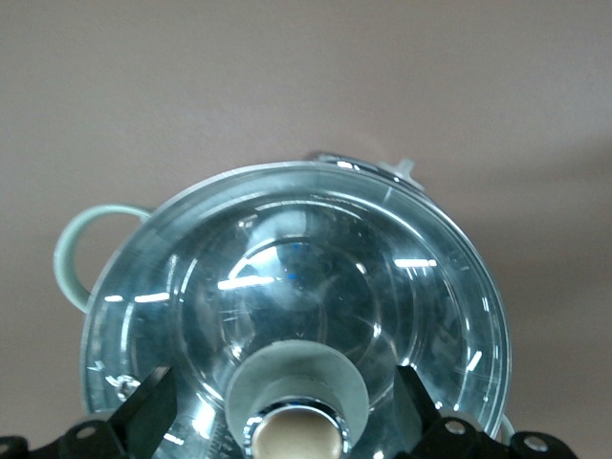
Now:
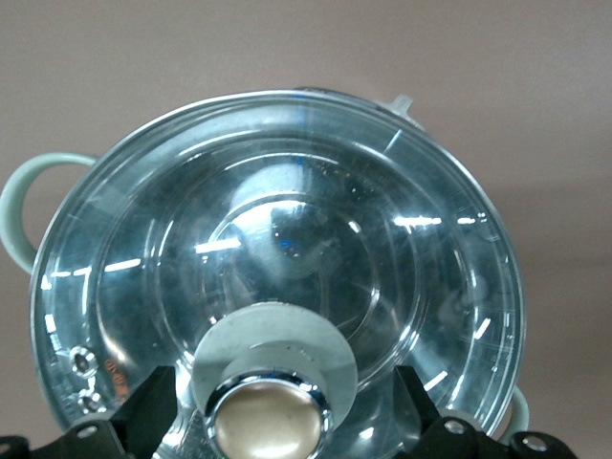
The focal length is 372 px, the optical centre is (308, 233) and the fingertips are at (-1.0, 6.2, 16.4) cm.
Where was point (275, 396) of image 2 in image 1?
[303, 420]
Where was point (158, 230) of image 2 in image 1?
[184, 269]
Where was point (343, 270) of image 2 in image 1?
[347, 304]
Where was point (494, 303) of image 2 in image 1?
[484, 337]
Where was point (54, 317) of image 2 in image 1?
[101, 348]
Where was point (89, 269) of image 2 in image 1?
[133, 306]
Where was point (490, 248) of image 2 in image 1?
[478, 287]
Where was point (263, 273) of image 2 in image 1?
[273, 306]
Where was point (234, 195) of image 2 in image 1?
[250, 238]
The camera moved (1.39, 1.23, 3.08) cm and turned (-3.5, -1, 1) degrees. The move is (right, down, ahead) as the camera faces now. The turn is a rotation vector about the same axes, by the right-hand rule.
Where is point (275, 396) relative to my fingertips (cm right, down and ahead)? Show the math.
Same point in image 1: (303, 420)
Lens distortion: small
Without the rotation = (303, 420) rotated by (3.5, 1, -1) degrees = (313, 392)
Parallax in x = 313 - 275 = 38 px
Pixels from centre = 313 - 308 = 5 px
Depth = (focal length * move right - pixels from centre * move ahead) / parallax = (372 * 1.39 - 5 * 3.08) / 38 = (517.08 - 15.4) / 38 = 501.68 / 38 = 13.2 cm
Right of the camera = (x - centre x) * depth / focal length = (275 - 308) * 13.2 / 372 = -1.2 cm
Down from the camera = (y - centre y) * depth / focal length = (396 - 233) * 13.2 / 372 = 5.8 cm
From the fingertips = (right, down, depth) - fingertips = (-1.2, 5.8, 13.2) - (-1.0, 6.2, 16.4) = (-0.2, -0.4, -3.2) cm
Would closing now pinch that exact spot? maybe
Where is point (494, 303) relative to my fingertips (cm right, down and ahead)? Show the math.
Same point in image 1: (484, 337)
Lens distortion: small
Without the rotation = (484, 337) rotated by (3.5, 1, -1) degrees = (491, 311)
Parallax in y = 311 - 303 = 8 px, too small to triangulate
Estimated depth ≈ 18.2 cm
Right of the camera = (x - centre x) * depth / focal length = (494 - 308) * 18.2 / 372 = 9.1 cm
Down from the camera = (y - centre y) * depth / focal length = (303 - 233) * 18.2 / 372 = 3.4 cm
From the fingertips = (right, down, depth) - fingertips = (9.1, 3.4, 18.2) - (-1.0, 6.2, 16.4) = (10.1, -2.8, 1.8) cm
Would closing now pinch that exact spot? no
